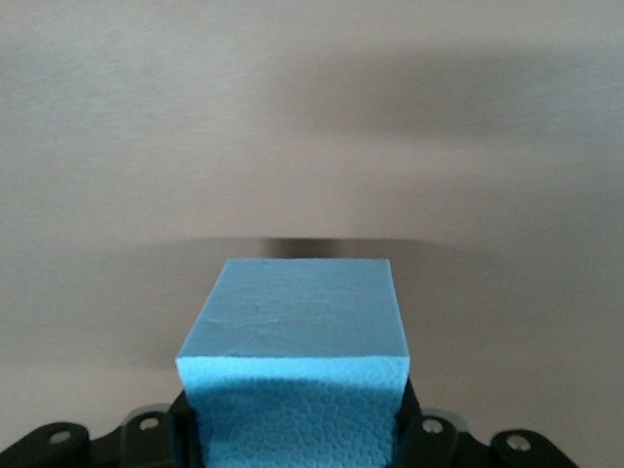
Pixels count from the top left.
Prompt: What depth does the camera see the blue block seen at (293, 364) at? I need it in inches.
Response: 4.8

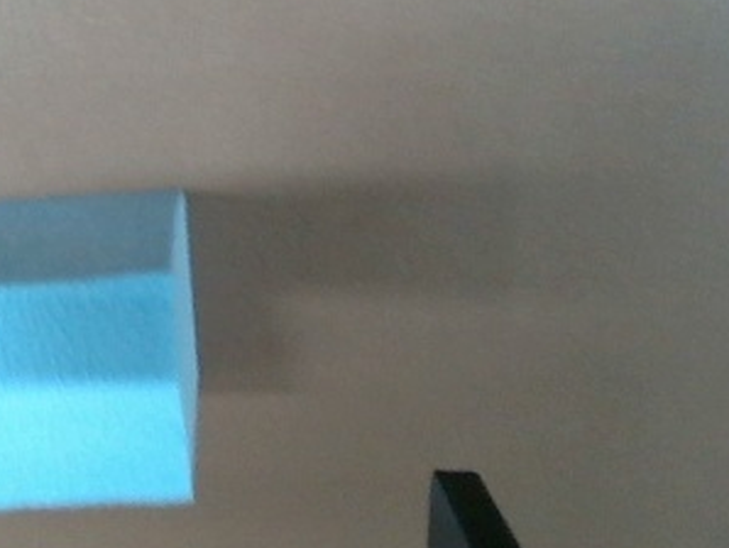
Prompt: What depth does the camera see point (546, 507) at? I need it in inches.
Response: 12.4

